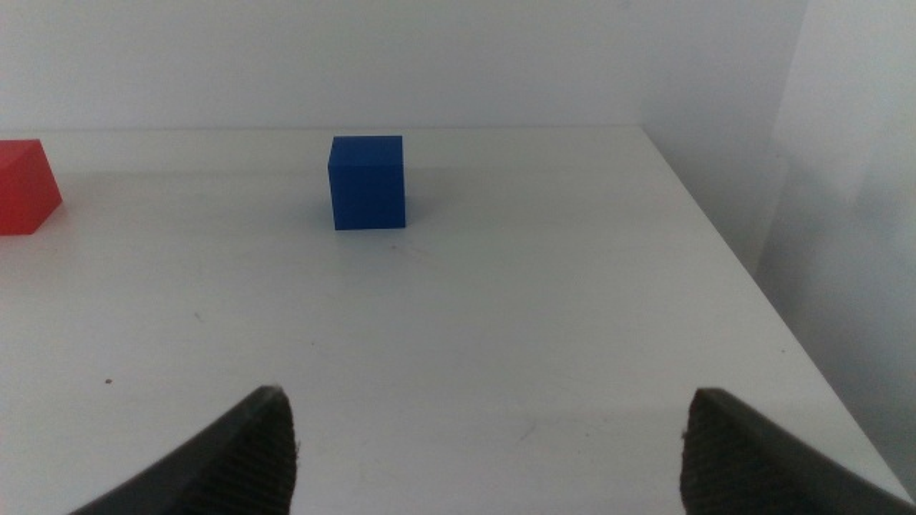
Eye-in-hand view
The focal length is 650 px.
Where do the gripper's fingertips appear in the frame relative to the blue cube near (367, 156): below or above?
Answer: below
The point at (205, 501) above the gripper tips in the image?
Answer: no
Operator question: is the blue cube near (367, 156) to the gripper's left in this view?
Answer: yes
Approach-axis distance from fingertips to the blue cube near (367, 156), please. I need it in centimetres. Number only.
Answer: 34.9
